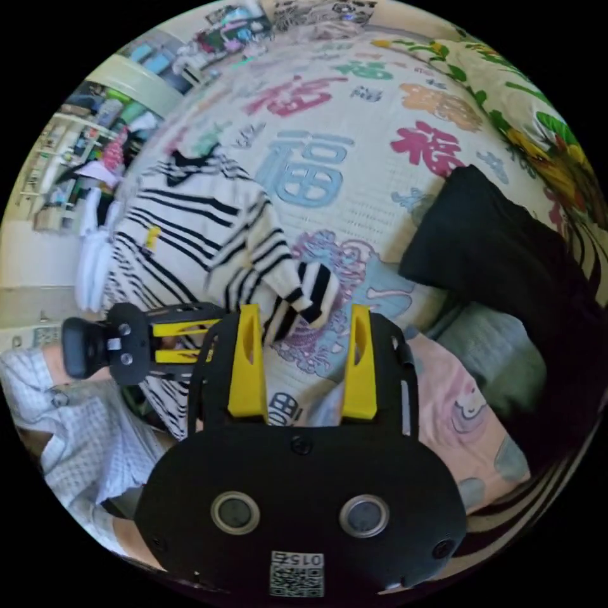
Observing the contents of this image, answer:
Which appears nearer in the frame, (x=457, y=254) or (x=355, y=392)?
(x=355, y=392)

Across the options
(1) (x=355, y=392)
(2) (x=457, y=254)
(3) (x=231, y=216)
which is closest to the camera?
(1) (x=355, y=392)

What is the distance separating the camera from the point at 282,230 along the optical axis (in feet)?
0.602

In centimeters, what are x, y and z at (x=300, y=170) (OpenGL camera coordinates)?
(-0.1, 16.4, -17.5)

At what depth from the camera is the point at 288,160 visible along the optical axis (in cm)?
17.8

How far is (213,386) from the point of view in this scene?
0.066m

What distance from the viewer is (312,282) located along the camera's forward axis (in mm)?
173

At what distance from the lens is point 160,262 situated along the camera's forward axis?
24.5 centimetres

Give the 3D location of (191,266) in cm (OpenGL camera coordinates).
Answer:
(-15.6, 5.9, -22.1)

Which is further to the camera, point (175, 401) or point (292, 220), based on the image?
point (175, 401)

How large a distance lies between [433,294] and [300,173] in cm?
19.9

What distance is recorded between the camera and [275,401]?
19.8 centimetres

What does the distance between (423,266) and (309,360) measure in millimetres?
139

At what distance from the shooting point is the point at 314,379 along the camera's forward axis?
183 mm

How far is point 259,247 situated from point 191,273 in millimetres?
116

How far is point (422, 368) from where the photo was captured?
108mm

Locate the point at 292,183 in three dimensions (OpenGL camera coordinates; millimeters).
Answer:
(-10, 145, -178)

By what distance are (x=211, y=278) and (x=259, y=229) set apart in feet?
0.292

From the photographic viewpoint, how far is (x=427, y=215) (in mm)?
126

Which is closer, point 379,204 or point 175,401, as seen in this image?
point 379,204

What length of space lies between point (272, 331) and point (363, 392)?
0.447 ft

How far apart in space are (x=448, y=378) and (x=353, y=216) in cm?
16.6

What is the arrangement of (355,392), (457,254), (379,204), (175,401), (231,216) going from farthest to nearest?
(175,401)
(231,216)
(379,204)
(457,254)
(355,392)
